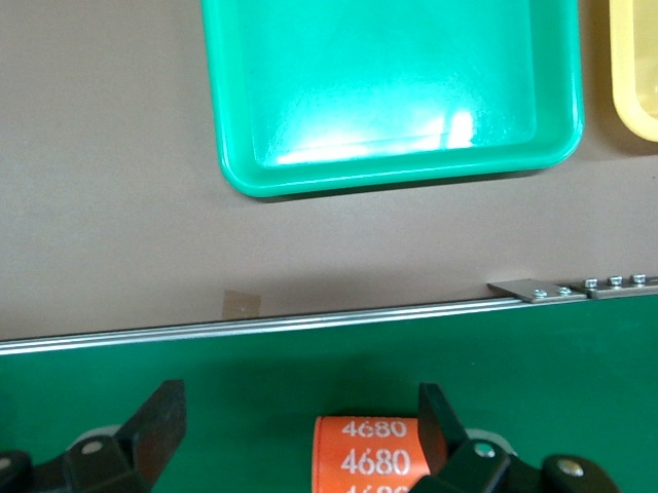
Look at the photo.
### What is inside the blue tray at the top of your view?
The tray at the top is green rather than blue, and the part in view looks empty.

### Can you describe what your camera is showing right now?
Your view shows a green tray and part of a yellow one on a beige surface, with a metal-edged green surface below where an orange cylinder marked 4680 sits by black gripper fingers.

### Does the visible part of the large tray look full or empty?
It looks empty.

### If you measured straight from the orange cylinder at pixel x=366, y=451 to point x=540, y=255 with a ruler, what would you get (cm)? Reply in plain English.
The real-world distance between the orange cylinder at pixel x=366, y=451 and point x=540, y=255 is approximately 19.5 cm.

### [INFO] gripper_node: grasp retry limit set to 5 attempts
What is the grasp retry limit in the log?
5 attempts

